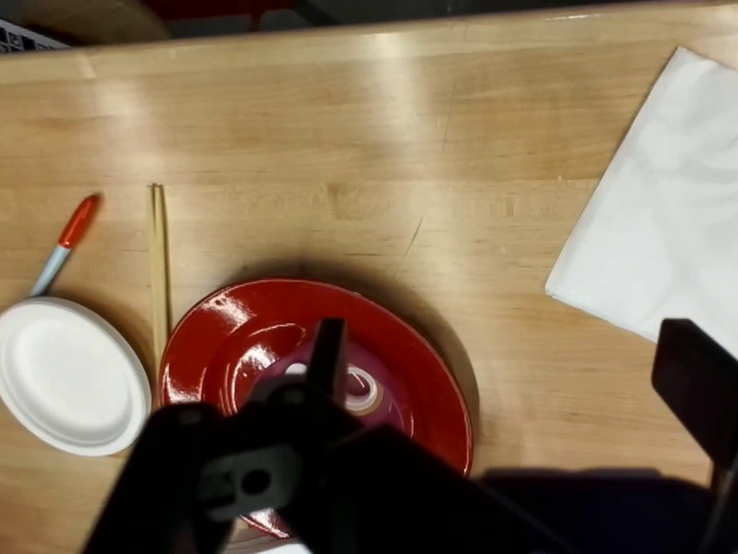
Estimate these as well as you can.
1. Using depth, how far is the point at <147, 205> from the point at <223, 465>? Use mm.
375 millimeters
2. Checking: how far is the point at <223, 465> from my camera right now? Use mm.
107 millimeters
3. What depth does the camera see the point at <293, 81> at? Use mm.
375 millimeters
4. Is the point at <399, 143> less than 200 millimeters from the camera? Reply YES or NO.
NO
